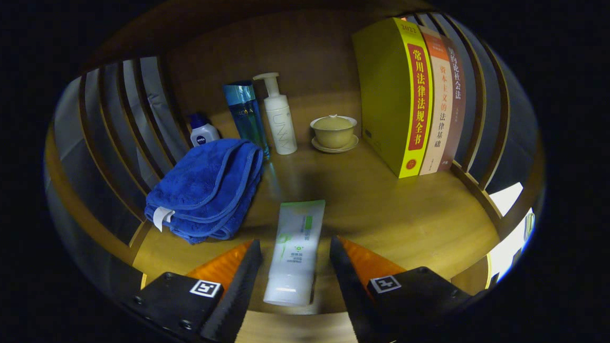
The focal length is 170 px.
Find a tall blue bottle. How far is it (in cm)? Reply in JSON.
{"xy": [245, 114], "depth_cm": 27.4}
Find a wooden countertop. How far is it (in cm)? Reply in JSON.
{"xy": [400, 210], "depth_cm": 17.9}
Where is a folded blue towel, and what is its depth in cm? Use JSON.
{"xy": [207, 189], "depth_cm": 18.8}
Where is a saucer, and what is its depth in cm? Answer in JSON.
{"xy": [335, 149], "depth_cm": 30.8}
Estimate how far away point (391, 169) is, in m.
0.251
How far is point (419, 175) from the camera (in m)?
0.222
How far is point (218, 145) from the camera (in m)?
0.237
